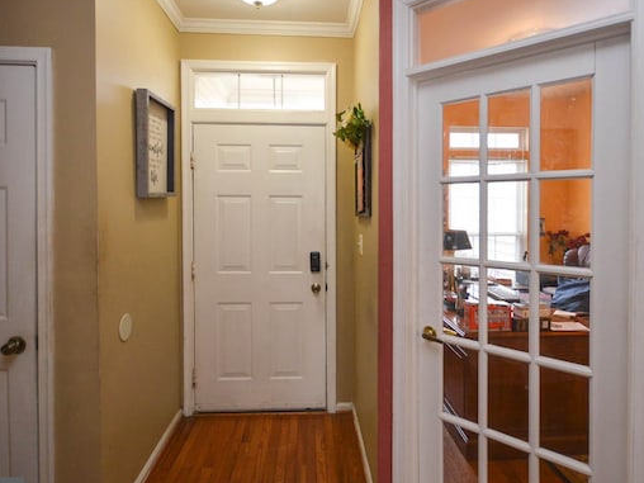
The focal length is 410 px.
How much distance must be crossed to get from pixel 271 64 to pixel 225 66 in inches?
12.3

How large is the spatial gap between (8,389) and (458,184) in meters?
1.99

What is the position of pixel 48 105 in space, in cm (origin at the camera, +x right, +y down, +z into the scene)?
(-108, -54, 168)

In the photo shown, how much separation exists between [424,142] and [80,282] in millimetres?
1512

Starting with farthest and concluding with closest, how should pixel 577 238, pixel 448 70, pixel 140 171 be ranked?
1. pixel 140 171
2. pixel 448 70
3. pixel 577 238

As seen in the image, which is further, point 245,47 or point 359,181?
point 245,47

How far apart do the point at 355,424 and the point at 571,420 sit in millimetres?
1613

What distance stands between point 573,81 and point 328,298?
1970 mm

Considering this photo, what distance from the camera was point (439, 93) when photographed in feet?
5.15

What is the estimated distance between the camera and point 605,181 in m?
1.20

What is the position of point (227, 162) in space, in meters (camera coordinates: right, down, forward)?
(-0.63, -0.53, 2.79)

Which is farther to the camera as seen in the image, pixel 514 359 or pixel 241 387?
pixel 241 387

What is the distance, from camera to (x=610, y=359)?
1.22 meters

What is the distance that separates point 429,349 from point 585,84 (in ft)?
3.59

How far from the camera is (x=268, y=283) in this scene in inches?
112

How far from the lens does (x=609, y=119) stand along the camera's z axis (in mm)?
1185

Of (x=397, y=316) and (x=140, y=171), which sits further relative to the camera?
(x=140, y=171)

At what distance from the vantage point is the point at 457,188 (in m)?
1.56

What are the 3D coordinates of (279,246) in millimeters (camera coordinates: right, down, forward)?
(-285, 34, 2826)

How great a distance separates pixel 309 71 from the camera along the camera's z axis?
9.13ft

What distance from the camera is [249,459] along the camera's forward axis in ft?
7.75

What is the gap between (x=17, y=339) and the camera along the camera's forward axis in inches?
68.2

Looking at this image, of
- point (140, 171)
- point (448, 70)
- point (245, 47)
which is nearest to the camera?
point (448, 70)
